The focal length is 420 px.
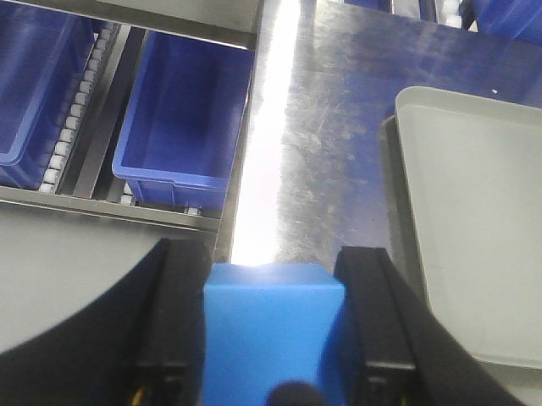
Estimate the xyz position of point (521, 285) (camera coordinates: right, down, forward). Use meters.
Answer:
(0.182, 0.071, 0.298)

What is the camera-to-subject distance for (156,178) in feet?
2.44

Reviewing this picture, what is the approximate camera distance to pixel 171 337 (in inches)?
2.96

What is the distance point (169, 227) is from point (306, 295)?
1021mm

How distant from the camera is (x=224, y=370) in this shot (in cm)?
9.2

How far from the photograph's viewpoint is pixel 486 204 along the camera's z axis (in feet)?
1.10

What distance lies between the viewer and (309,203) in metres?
0.32

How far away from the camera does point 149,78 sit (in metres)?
0.86

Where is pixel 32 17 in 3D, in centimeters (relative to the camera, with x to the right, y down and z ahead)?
(-53.0, -38.6, 98.3)

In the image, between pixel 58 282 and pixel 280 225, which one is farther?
pixel 58 282

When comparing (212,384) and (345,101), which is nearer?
(212,384)

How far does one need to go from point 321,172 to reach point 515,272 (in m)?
0.15

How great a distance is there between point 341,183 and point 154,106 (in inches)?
27.58

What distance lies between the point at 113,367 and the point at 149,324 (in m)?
0.02

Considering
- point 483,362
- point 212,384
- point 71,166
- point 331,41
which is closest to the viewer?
point 212,384

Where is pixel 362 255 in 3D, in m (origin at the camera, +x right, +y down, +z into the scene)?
(0.026, 0.018, 0.108)

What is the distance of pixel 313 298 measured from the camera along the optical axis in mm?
95

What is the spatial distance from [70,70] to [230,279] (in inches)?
37.04

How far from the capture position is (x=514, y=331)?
277 mm

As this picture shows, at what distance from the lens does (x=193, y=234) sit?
1.08 meters

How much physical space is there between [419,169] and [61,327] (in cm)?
32.2

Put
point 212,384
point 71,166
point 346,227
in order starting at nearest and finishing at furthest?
1. point 212,384
2. point 346,227
3. point 71,166

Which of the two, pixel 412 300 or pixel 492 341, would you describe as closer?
pixel 412 300
